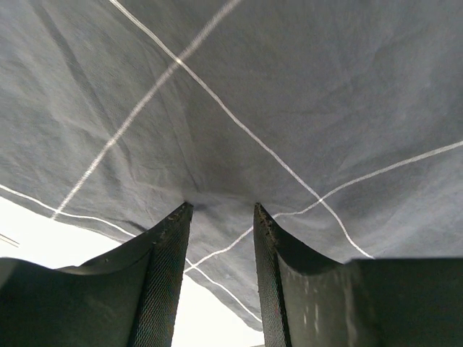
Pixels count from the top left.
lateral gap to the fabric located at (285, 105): Right: 1.0 inches.
